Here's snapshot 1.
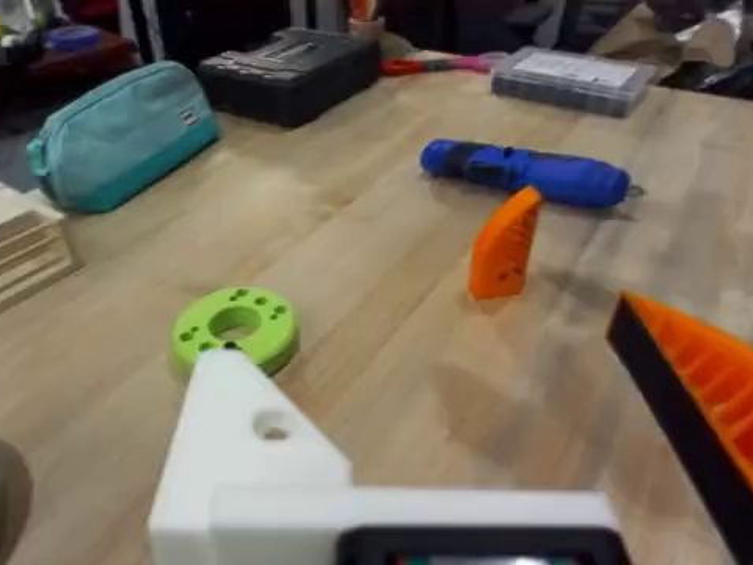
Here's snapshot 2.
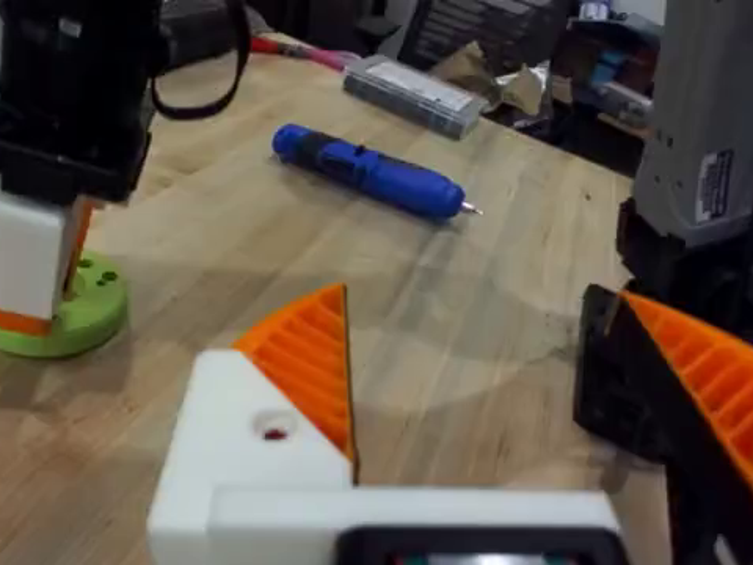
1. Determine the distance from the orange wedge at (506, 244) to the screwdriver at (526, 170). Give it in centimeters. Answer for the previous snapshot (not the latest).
16.5
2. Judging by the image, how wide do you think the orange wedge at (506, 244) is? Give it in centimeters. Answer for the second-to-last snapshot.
4.1
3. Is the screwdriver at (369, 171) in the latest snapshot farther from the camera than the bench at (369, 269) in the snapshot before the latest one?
yes
